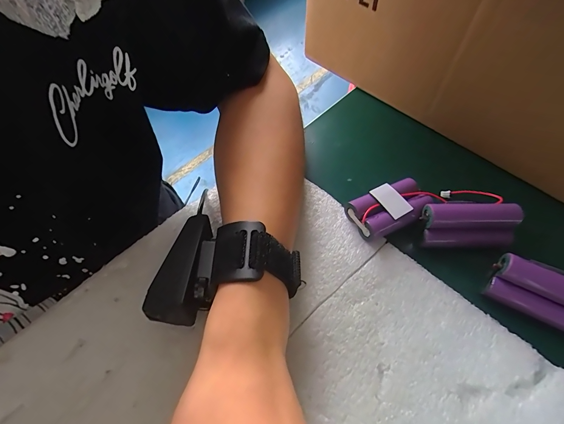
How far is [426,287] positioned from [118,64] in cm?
25.2

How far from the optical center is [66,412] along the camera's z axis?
17.8cm

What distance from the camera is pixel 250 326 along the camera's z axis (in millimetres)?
146

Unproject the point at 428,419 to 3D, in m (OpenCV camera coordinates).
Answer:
(0.086, 0.121, 0.173)

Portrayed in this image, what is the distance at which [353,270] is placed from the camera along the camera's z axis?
0.720 ft

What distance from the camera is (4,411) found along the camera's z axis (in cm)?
17.8

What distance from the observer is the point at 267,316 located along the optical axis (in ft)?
0.503

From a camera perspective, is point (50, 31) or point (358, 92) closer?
point (50, 31)

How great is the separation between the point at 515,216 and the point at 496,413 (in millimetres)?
132

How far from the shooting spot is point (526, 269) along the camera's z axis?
0.650 ft

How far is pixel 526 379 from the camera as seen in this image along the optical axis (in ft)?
0.587

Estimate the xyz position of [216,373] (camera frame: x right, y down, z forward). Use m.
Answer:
(-0.029, 0.072, 0.132)

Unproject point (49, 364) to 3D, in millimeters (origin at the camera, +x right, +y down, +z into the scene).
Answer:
(-150, 98, 191)

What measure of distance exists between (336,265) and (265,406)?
4.41 inches

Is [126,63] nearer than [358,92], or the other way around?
[126,63]

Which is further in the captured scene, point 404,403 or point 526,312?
point 526,312

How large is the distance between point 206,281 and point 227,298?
0.036 metres

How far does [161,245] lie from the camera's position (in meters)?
0.235

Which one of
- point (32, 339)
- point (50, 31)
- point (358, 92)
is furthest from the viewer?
point (358, 92)

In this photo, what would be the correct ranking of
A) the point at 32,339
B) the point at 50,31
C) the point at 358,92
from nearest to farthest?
the point at 50,31 → the point at 32,339 → the point at 358,92

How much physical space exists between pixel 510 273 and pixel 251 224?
0.590ft

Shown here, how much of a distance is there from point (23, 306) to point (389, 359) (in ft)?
0.839

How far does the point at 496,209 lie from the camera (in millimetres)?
220
